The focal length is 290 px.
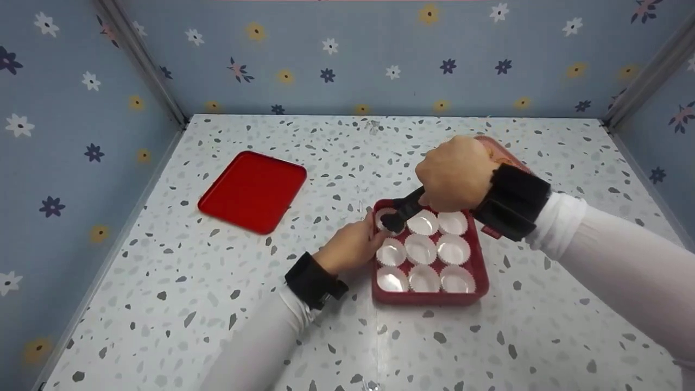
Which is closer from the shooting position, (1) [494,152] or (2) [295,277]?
(2) [295,277]

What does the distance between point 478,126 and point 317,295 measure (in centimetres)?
60.3

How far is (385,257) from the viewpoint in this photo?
0.54m

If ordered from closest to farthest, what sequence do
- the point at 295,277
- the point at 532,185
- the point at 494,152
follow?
1. the point at 532,185
2. the point at 295,277
3. the point at 494,152

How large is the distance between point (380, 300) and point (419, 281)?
0.258 feet

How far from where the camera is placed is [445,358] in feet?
1.47

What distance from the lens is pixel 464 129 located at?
747 mm

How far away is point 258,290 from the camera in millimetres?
512

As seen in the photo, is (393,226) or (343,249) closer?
(343,249)

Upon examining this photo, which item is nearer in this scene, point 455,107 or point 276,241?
point 276,241

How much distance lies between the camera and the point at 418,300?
19.12 inches

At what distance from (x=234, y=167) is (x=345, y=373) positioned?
0.49 meters

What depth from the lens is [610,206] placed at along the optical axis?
606mm

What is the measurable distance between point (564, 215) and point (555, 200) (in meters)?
0.02

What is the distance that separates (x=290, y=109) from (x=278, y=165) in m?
0.21

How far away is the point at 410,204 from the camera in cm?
46.3

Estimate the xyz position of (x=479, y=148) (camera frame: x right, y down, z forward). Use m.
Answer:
(0.143, -0.058, 0.331)

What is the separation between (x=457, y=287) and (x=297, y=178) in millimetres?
405

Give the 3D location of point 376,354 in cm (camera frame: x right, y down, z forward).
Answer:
(3.3, 24.5, 45.2)

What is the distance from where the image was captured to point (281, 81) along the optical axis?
2.430ft

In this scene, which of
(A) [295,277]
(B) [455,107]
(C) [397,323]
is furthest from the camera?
(B) [455,107]

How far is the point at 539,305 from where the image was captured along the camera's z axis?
0.49 meters

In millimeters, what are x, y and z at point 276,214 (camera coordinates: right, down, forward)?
(-166, 31, 604)
